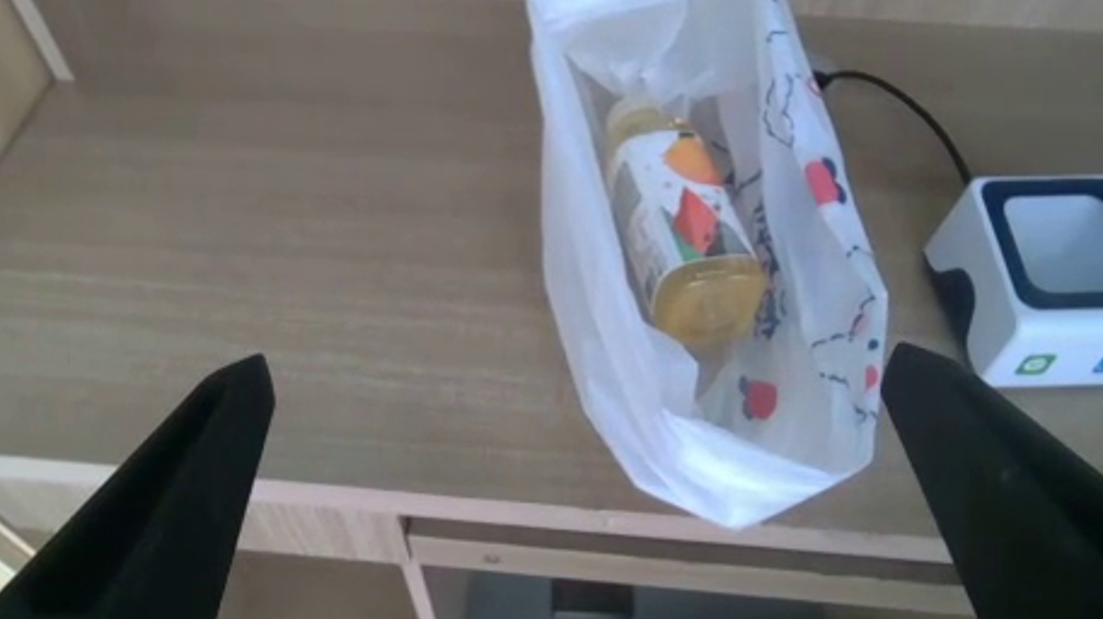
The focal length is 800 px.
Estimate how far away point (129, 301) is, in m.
0.492
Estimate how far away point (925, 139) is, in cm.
58.3
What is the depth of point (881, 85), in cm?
60.4
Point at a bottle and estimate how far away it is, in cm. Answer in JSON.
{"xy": [702, 279], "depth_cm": 43.5}
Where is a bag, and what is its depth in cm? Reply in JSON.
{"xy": [712, 448], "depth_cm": 34.3}
